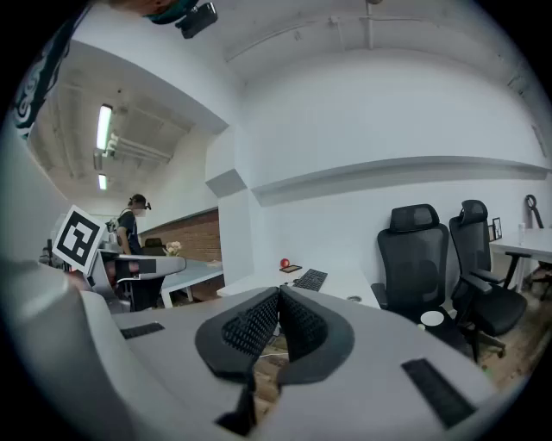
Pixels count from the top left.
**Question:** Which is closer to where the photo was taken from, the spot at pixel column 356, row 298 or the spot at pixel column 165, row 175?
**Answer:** The spot at pixel column 356, row 298.

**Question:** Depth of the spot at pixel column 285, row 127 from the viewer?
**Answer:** Around 1052 millimetres.

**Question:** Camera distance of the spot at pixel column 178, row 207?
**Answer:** Around 1980 millimetres.

